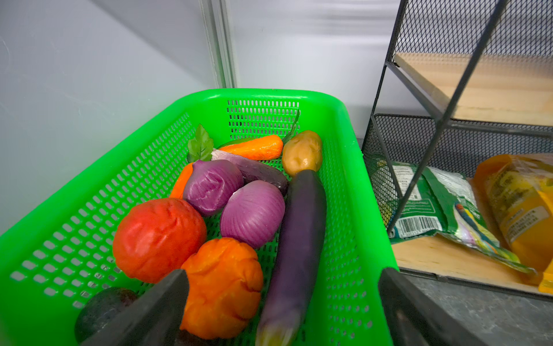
Question: If we only count the gripper's forward direction, how far is the orange round toy vegetable at column 162, row 231 from the fingertips?
(1) 4.2 cm
(2) 6.6 cm
(3) 1.7 cm
(4) 2.7 cm
Answer: 2

Question: If we only count the gripper's forward direction, how far is the green basket at column 58, row 267 from the fingertips?
(1) 2.0 cm
(2) 4.3 cm
(3) 0.5 cm
(4) 1.0 cm
Answer: 2

Question: Determine the left-right offset of the green basket at column 58, row 267 from the fingertips.
(1) left by 17.0 cm
(2) right by 17.0 cm
Answer: 1

